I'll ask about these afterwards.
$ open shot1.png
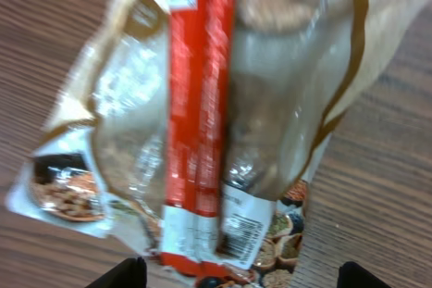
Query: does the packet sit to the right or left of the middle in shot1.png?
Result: Right.
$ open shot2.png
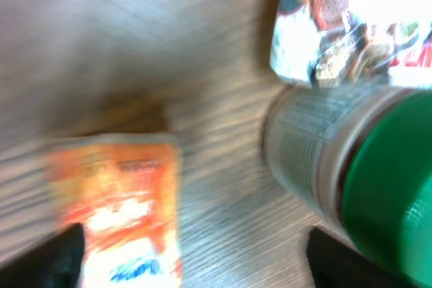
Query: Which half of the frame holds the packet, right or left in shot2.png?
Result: Left.
